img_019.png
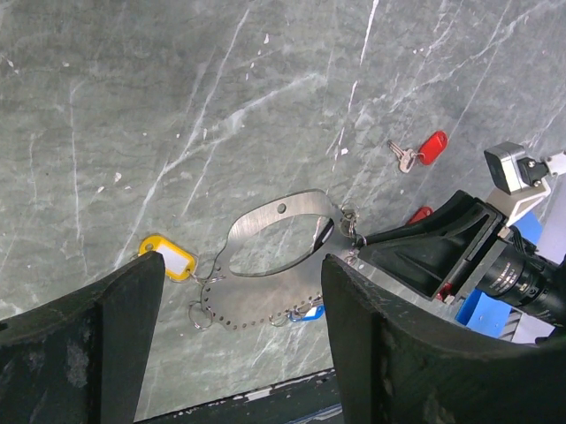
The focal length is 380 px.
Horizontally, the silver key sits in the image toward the right.
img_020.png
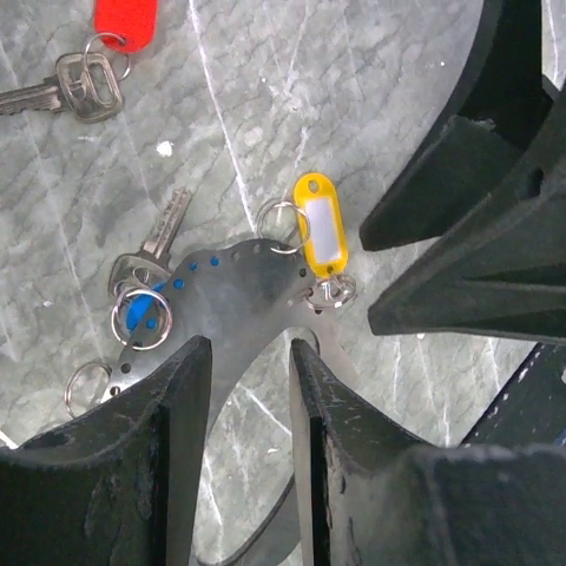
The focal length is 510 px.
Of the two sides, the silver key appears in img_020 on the left.
